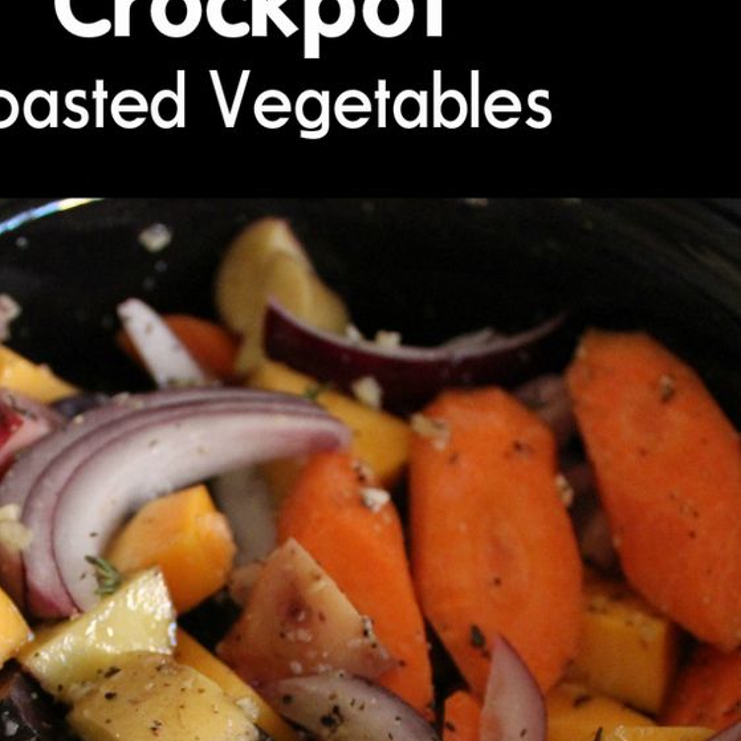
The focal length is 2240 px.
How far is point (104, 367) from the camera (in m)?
0.47
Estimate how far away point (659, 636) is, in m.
0.42
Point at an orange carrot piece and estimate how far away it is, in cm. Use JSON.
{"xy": [493, 534], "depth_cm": 43.7}
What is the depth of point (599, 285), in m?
0.45
